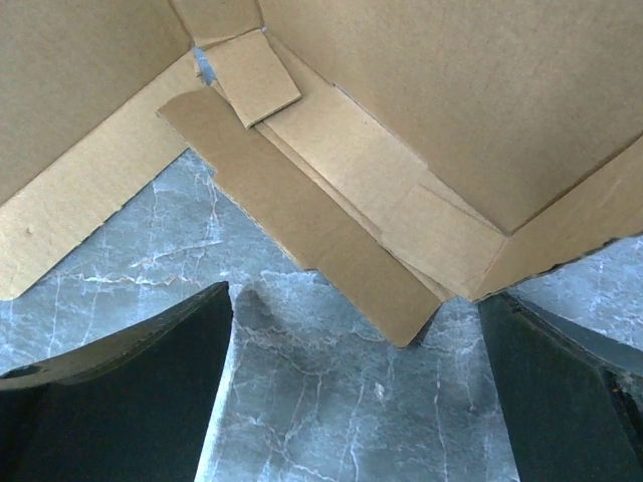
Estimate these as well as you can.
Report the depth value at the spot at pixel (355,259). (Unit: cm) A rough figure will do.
approx. 16 centimetres
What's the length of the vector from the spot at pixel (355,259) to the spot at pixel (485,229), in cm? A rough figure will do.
approx. 5 centimetres
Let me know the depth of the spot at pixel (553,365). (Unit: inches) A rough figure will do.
approx. 4 inches
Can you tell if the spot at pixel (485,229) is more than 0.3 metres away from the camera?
no
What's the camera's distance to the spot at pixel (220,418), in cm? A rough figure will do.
approx. 15 centimetres
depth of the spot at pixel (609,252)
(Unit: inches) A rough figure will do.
approx. 6 inches
